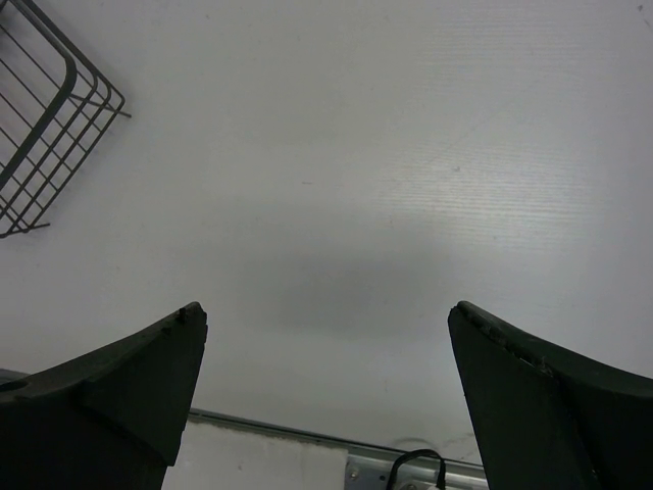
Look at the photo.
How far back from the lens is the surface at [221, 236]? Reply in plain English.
Maybe 17.4 inches.

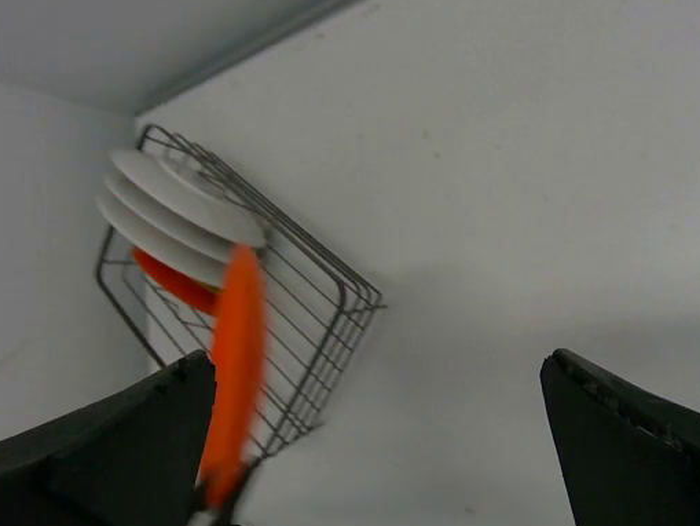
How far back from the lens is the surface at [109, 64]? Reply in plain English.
Maybe 33.4 inches.

